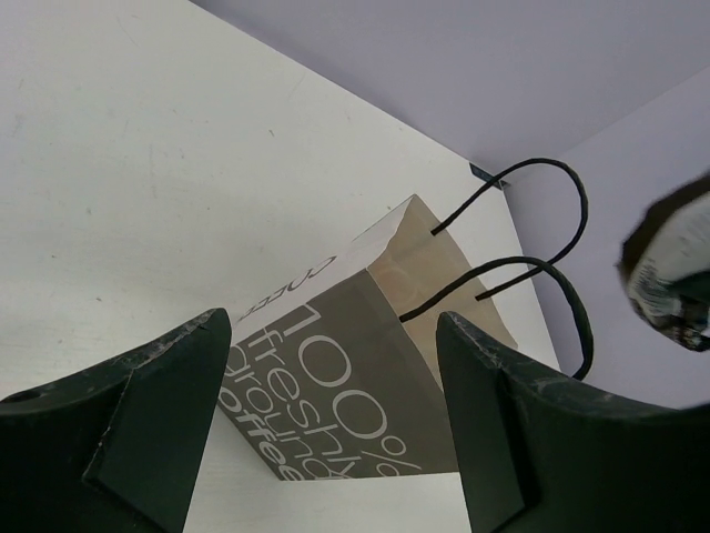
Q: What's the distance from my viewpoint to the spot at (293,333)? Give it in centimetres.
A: Close to 27.7cm.
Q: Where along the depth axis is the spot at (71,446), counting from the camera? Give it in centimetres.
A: Close to 6.6cm.
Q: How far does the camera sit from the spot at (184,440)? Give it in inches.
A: Approximately 4.3in.
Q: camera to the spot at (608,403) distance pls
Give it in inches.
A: About 2.7in from the camera.
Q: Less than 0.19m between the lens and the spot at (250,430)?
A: no
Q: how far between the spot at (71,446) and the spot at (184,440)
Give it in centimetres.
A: Roughly 4.7cm in a straight line.
